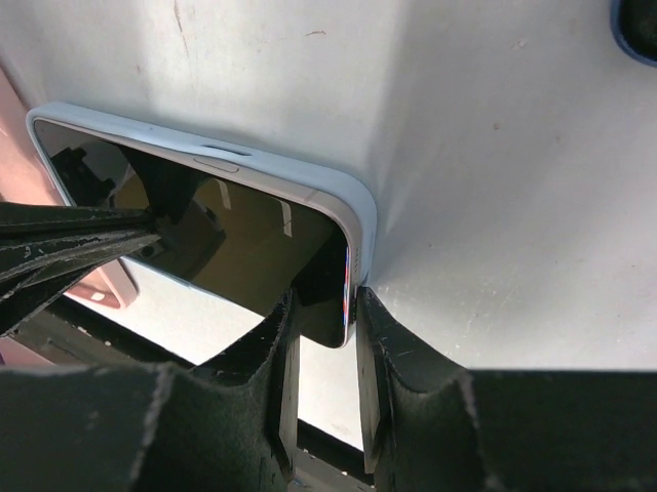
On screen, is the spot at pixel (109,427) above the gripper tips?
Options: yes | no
no
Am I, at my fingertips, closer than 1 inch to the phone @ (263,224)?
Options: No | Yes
No
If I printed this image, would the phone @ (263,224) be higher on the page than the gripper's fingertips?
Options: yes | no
yes
